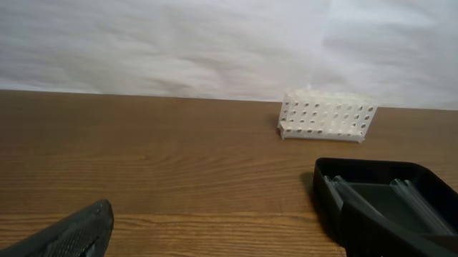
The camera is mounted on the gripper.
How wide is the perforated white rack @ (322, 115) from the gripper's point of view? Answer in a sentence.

I'd put it at 9.7 cm.

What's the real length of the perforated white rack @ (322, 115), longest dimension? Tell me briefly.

18.7 cm, roughly.

